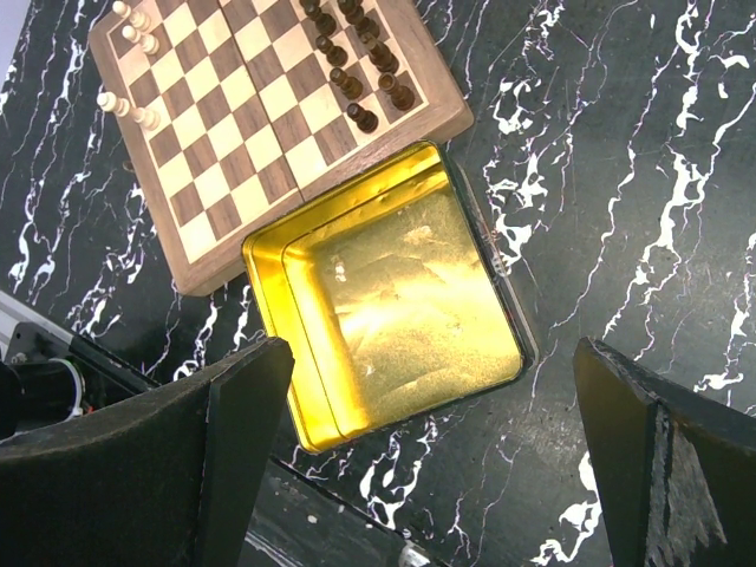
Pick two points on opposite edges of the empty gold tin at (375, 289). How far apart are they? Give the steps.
True span ≈ 17.6 cm
Opposite edges: (337, 187), (421, 411)
Span in the image = √((421 − 337)² + (411 − 187)²) = 239 px
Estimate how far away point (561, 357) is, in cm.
35.5
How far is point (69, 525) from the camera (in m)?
0.06
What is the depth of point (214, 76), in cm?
43.6
